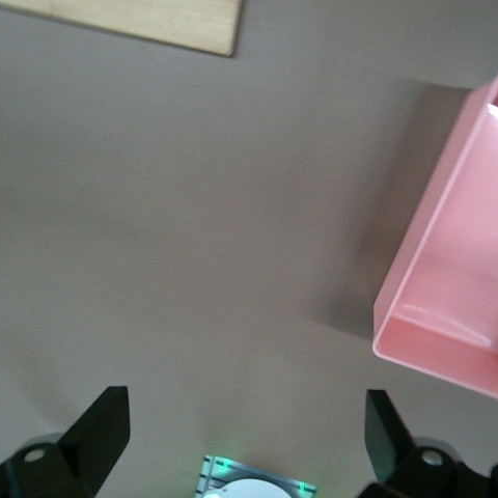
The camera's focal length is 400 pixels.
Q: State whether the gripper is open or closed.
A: Open
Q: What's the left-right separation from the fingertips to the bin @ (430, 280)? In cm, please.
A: Measured sideways from the fingers, the position of the bin @ (430, 280) is 22 cm right.
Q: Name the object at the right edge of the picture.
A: A pink plastic bin
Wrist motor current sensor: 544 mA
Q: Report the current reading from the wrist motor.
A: The wrist motor current is 544 mA.
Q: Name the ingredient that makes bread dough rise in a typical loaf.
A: Yeast
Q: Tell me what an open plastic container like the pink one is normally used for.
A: It is normally used for holding or storing things.
